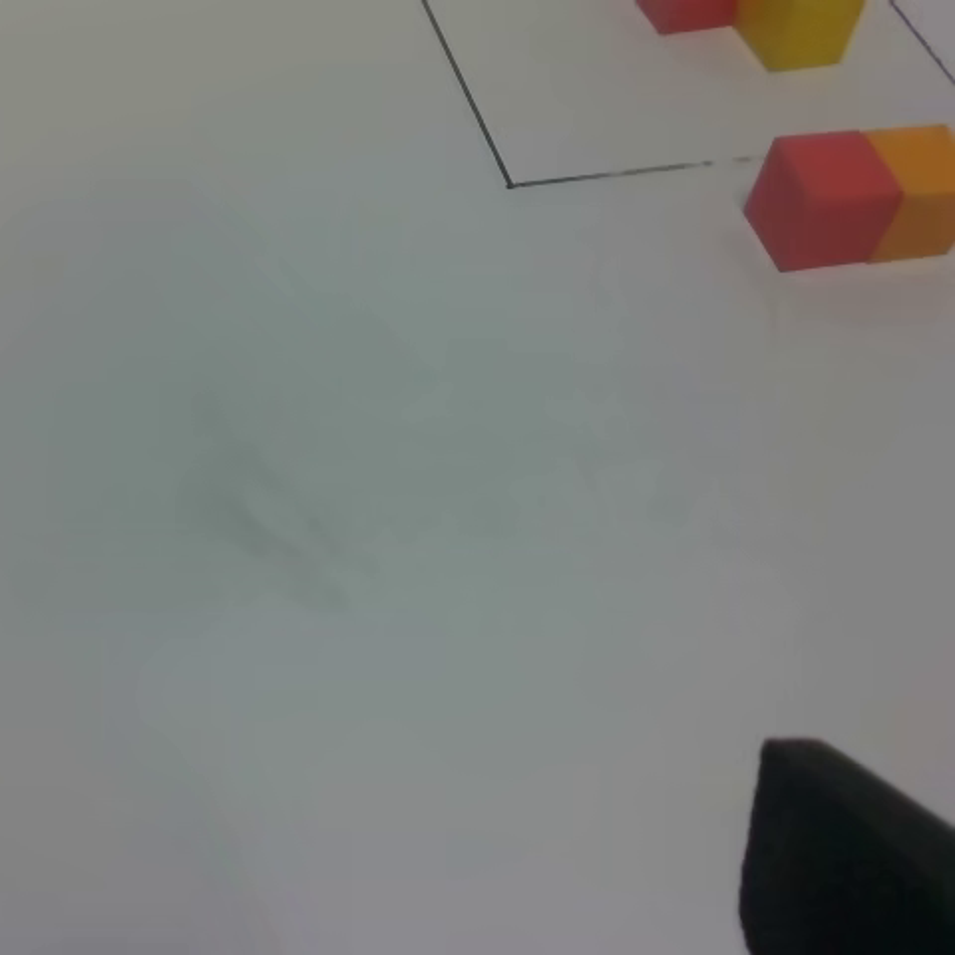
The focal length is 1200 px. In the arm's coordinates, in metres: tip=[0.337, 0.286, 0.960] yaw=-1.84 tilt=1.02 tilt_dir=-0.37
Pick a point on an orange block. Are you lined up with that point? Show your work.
Orange block: at (920, 190)
Going straight down, the gripper lands: below the image
Offset right in the image ≈ 0.227 m
Offset up in the image ≈ 0.276 m
Image right, in the arm's axes = (cos(yaw), sin(yaw)) = (cos(-1.84), sin(-1.84)) = (-0.266, -0.964)
Image up, in the arm's axes = (-sin(yaw), cos(yaw)) = (0.964, -0.266)
Move = offset right × image right + offset up × image up = 0.227 × (-0.266, -0.964) + 0.276 × (0.964, -0.266) = (0.206, -0.292) m
New position = tip + move = (0.337, 0.286) + (0.206, -0.292) = (0.543, -0.006) m
Length of the move = √(0.206² + (-0.292)²) = 0.357 m
Lined up (within 0.02 m)? 0.357 ≥ 0.02, so no
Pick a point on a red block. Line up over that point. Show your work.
Red block: at (820, 197)
Going straight down, the gripper lands: below the image
Offset right in the image ≈ 0.196 m
Offset up in the image ≈ 0.278 m
Image right, in the arm's axes = (cos(yaw), sin(yaw)) = (cos(-1.84), sin(-1.84)) = (-0.266, -0.964)
Image up, in the arm's axes = (-sin(yaw), cos(yaw)) = (0.964, -0.266)
Move = offset right × image right + offset up × image up = 0.196 × (-0.266, -0.964) + 0.278 × (0.964, -0.266) = (0.216, -0.263) m
New position = tip + move = (0.337, 0.286) + (0.216, -0.263) = (0.553, 0.023) m
Length of the move = √(0.216² + (-0.263)²) = 0.340 m
Lined up already (within 0.02 m)? 0.340 ≥ 0.02, so no
